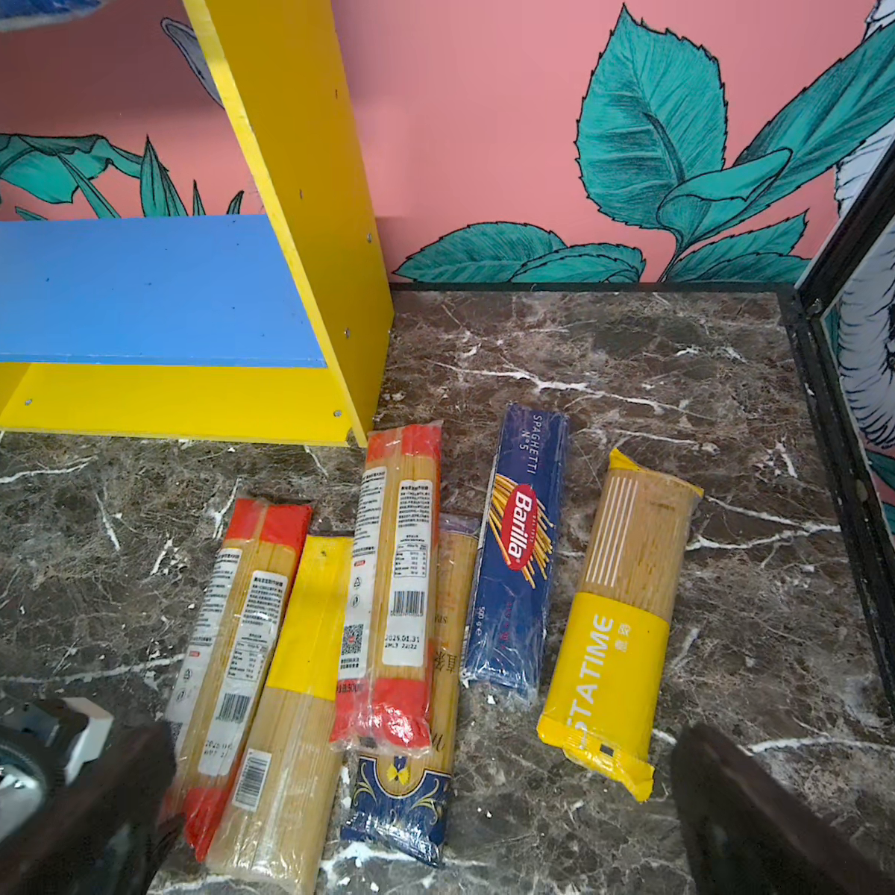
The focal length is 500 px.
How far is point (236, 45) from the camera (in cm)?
27.5
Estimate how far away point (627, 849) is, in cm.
38.1
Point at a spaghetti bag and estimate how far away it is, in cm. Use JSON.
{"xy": [597, 719], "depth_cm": 39.8}
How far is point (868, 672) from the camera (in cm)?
41.6
